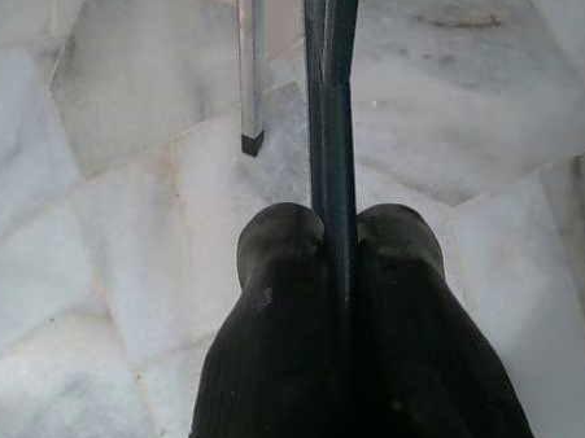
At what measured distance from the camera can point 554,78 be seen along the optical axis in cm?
64.4

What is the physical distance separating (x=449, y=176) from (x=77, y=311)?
540 mm

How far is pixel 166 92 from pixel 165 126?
0.166 feet

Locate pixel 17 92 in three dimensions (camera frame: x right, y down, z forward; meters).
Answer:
(-0.430, -0.198, 0.821)

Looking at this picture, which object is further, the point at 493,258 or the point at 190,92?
the point at 190,92

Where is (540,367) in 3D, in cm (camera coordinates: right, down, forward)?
(28.6, 17.2, 60.9)

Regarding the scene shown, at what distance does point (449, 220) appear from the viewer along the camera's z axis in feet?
2.128

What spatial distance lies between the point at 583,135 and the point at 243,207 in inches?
17.06

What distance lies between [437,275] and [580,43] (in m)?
0.696

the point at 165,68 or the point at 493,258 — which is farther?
the point at 165,68

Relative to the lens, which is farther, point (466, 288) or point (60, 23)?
point (60, 23)

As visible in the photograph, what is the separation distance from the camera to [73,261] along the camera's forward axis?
760mm

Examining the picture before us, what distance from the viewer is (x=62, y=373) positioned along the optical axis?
0.746m

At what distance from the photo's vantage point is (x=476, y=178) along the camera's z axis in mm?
648

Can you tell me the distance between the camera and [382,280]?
0.072m

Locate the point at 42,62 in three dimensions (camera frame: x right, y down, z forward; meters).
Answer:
(-0.390, -0.244, 0.816)

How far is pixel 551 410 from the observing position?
0.601 meters

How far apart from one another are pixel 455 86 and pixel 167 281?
0.459 meters

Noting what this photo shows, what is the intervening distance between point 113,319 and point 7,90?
0.408 metres

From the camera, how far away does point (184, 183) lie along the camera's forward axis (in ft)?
2.401

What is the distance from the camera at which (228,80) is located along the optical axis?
28.96 inches
